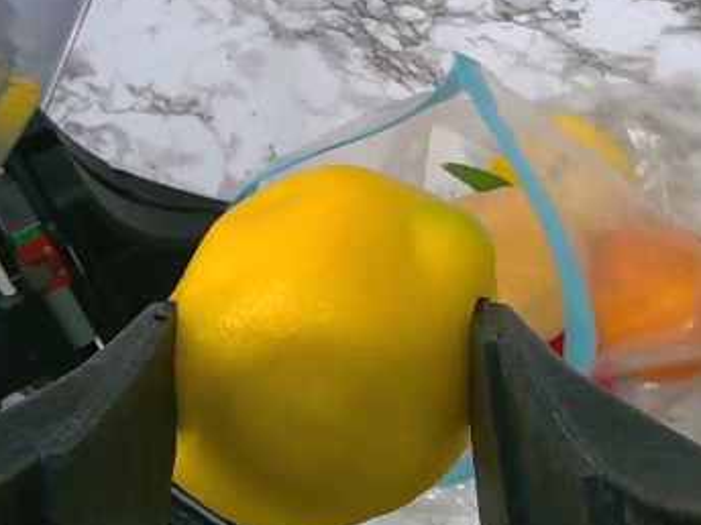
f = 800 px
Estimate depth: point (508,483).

11.9 centimeters.

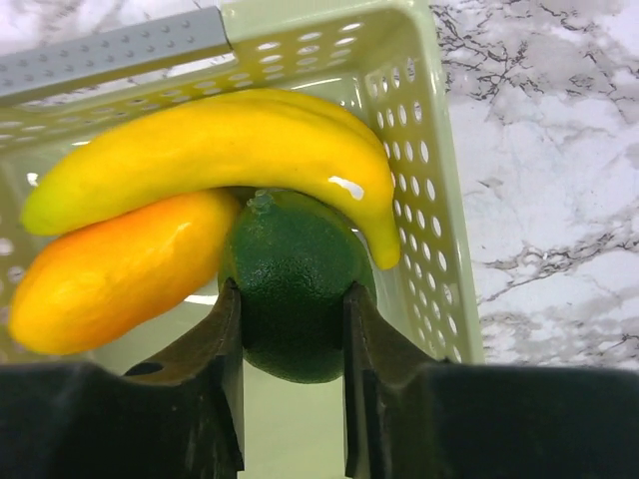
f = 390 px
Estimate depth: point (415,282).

20.3 centimeters.

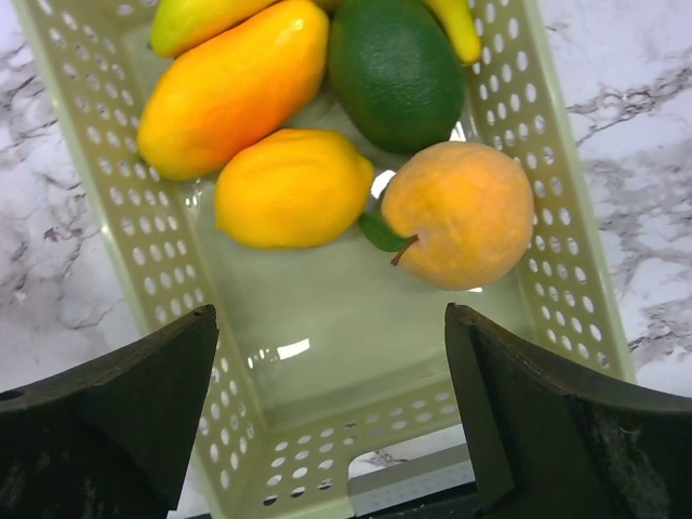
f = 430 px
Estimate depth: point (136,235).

20.3 centimeters.

